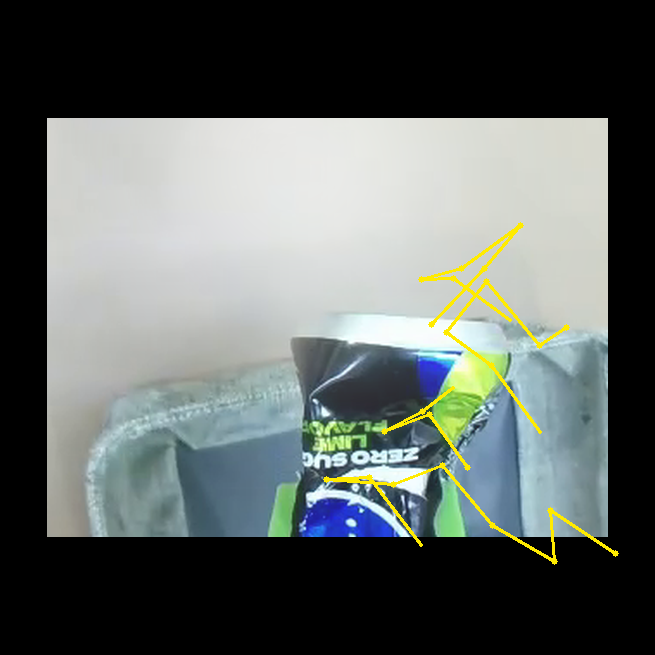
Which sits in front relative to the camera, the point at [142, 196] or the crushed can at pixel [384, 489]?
the crushed can at pixel [384, 489]
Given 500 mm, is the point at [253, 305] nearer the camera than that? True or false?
true
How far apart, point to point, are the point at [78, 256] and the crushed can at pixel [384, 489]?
roughly 253 mm
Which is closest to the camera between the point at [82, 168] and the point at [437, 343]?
the point at [437, 343]
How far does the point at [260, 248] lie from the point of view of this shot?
roughly 342 mm
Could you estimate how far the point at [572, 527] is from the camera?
roughly 365 mm
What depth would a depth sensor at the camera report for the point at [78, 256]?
roughly 315 mm
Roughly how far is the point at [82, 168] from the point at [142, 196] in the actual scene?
roughly 38 mm
